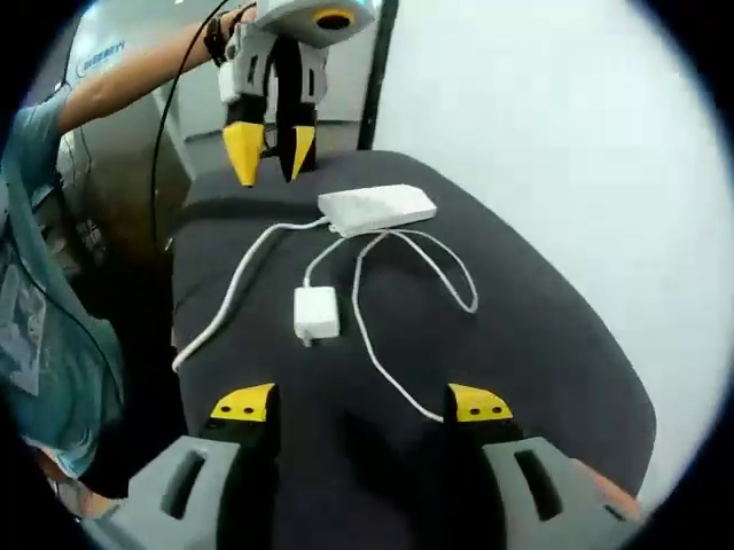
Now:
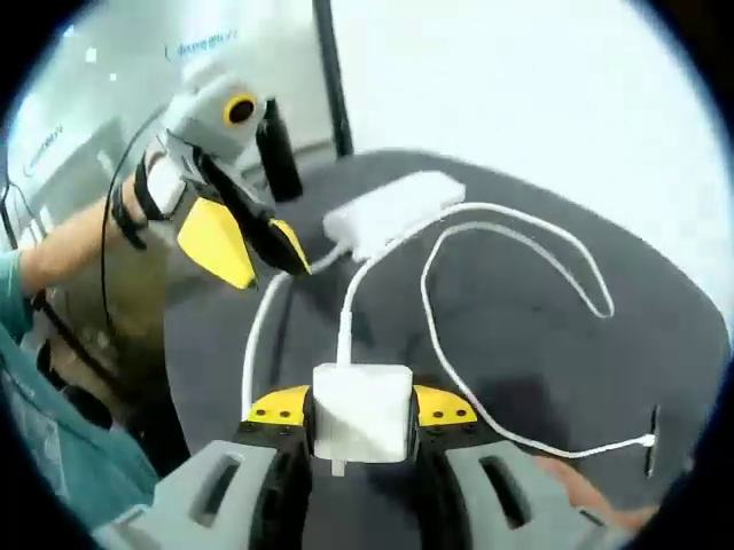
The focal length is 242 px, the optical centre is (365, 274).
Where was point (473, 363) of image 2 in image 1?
[376, 321]
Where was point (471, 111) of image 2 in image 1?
[477, 147]
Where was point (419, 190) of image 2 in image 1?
[397, 198]
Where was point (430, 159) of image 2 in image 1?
[424, 176]
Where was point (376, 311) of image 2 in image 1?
[329, 269]
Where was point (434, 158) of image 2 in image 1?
[429, 176]
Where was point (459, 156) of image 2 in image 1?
[453, 180]
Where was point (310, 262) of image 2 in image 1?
[299, 224]
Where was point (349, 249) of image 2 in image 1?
[330, 221]
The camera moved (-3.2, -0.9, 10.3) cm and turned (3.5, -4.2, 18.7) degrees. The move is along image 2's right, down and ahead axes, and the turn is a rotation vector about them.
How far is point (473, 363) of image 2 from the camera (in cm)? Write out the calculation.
Same point in image 1: (376, 321)
Lens distortion: too large to triangulate
Estimated depth: about 16.5 cm
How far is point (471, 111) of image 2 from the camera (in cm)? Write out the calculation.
Same point in image 1: (477, 147)
Lens distortion: too large to triangulate
Estimated depth: about 42.8 cm
